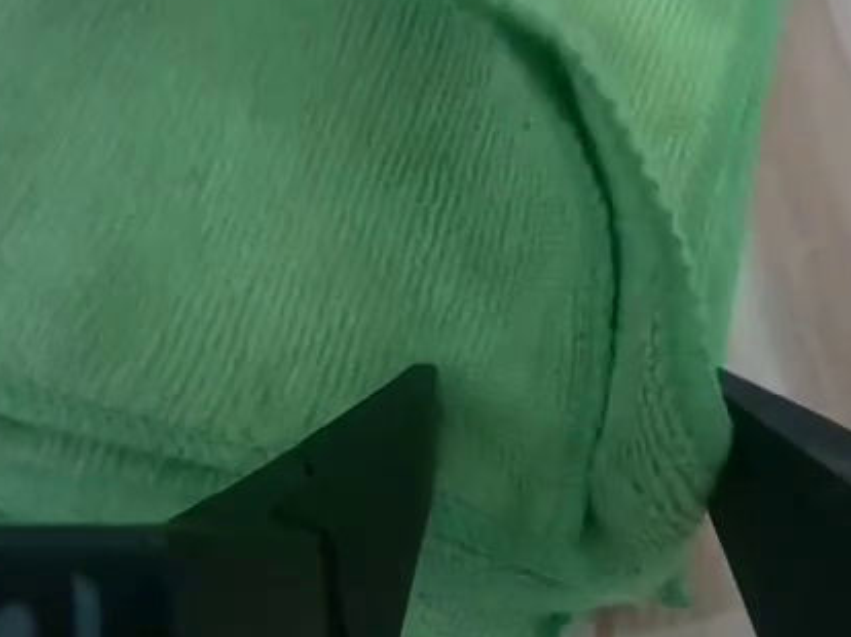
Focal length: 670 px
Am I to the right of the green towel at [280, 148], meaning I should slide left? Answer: yes
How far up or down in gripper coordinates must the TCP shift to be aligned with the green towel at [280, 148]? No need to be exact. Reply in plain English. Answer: The up/down offset of the green towel at [280, 148] from the tool axis, in the gripper's own frame, is 0.04 m up.
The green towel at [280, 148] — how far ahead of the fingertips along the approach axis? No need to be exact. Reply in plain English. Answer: Moving straight along its axis, the tool tip reaches the level of the green towel at [280, 148] after 0.02 m.
